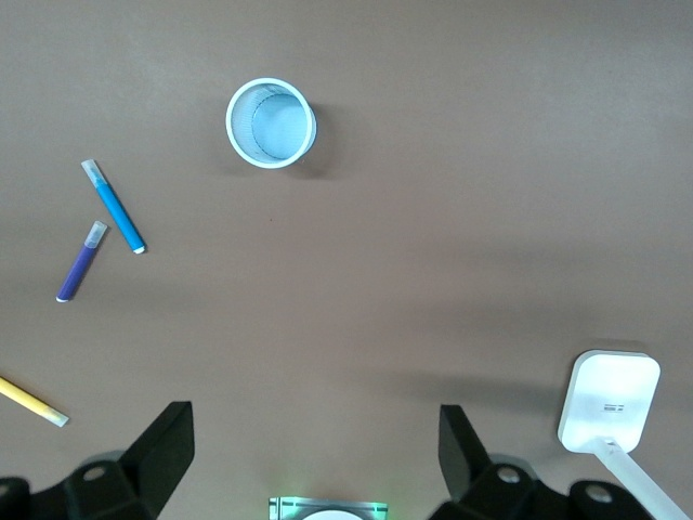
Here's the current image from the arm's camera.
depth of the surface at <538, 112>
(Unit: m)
Estimated at 0.520 meters.
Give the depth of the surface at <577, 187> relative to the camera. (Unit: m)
About 0.545 meters.
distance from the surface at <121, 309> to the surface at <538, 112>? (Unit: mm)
Looks like 621 millimeters.
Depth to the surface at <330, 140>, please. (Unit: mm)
The surface at <330, 140> sits about 530 millimeters away.
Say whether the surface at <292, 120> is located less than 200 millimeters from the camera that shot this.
No
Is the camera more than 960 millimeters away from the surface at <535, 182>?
No
